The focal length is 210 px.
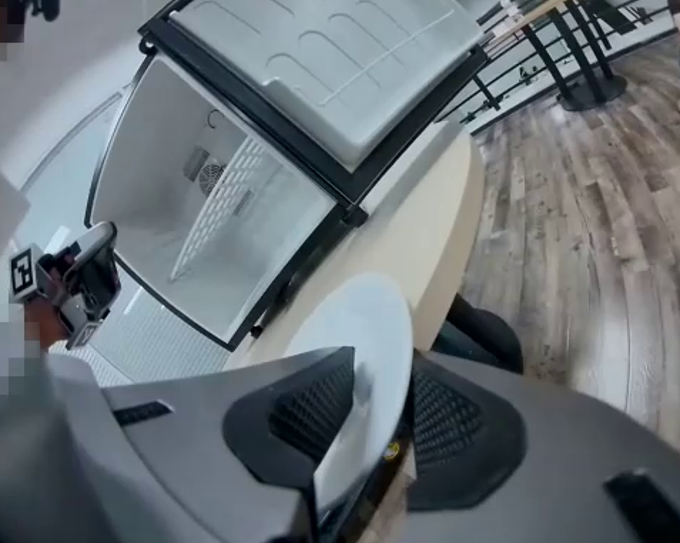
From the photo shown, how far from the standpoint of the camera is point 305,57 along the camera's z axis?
0.209 meters

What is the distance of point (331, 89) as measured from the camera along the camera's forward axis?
0.204 metres

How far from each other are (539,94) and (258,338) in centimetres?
282.4

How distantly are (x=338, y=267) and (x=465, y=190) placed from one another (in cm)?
18.8

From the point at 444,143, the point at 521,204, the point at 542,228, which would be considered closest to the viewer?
the point at 444,143

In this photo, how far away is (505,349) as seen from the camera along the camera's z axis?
593mm

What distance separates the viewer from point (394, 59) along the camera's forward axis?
196mm

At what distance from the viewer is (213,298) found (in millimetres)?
480

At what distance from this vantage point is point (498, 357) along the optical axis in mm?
625

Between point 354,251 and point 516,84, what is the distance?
280.0cm

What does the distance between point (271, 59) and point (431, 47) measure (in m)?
0.223

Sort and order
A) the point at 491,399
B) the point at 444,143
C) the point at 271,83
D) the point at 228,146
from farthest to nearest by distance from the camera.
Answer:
1. the point at 228,146
2. the point at 444,143
3. the point at 271,83
4. the point at 491,399

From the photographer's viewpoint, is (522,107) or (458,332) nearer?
(458,332)

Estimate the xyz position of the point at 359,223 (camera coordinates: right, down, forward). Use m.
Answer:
(0.029, -0.073, 0.317)

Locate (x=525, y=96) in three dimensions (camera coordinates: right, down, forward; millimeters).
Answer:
(1802, -1762, 1224)

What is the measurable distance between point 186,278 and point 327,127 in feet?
1.494

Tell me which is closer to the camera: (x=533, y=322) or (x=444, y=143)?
(x=444, y=143)

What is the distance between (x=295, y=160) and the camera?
25.7 cm

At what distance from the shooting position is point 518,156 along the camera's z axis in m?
1.085

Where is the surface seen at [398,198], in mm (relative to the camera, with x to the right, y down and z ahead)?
(71, -90, 248)

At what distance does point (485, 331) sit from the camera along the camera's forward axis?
1.821ft

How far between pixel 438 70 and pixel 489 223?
45.26 inches

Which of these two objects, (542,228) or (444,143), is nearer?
(444,143)
